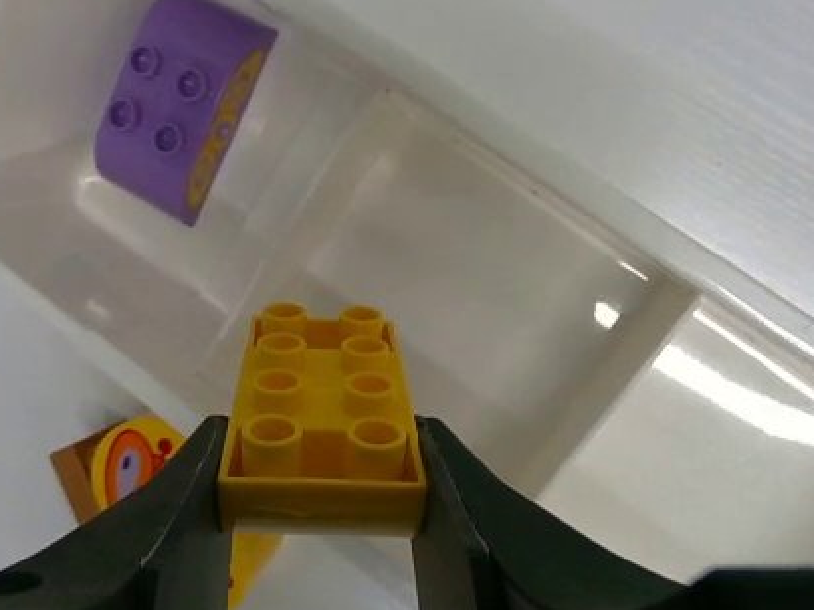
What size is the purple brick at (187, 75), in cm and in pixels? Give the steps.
Physical size ~ 5.9 cm
Endpoints: (136, 194), (219, 5)
Apparent size = sqrt((219 - 136)**2 + (194 - 5)**2) = 206 px
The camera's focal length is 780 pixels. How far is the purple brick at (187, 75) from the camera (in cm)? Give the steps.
Depth = focal length * physical size / apparent size = 780 * 5.9 / 206 = 22.3 cm
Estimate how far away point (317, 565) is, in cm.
24.7
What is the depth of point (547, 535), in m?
0.087
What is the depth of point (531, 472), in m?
0.216
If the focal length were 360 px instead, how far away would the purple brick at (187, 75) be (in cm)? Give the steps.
Depth = focal length * physical size / apparent size = 360 * 5.9 / 206 = 10.3 cm
